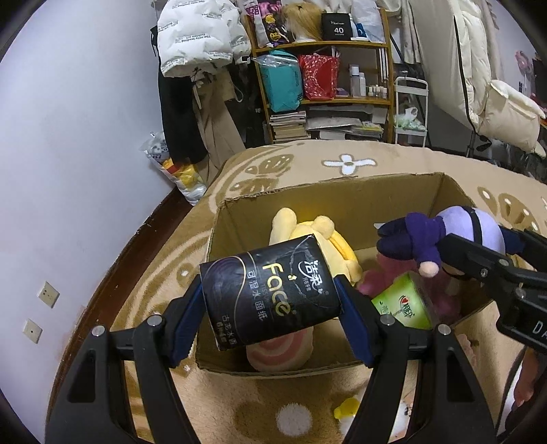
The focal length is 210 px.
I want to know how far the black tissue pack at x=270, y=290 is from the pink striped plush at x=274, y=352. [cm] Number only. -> 6.9
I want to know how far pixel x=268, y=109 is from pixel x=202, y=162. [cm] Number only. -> 44.8
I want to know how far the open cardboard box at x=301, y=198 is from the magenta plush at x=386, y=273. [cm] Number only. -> 11.1
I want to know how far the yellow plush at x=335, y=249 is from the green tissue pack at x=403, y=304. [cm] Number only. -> 8.1
